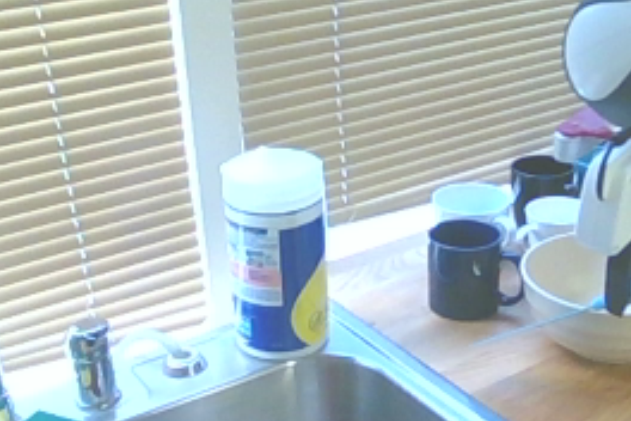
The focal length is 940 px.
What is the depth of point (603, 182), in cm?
72.0
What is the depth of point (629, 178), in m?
0.720
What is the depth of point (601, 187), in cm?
71.9
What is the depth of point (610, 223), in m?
0.725
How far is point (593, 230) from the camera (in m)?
0.736
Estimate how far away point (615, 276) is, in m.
0.828
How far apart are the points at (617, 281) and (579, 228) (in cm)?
11.4
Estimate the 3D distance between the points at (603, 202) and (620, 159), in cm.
3.5
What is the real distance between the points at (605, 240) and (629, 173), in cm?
5.5
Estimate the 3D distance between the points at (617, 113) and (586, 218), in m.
0.134
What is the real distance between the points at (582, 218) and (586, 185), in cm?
2.7
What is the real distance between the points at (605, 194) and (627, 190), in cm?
1.7
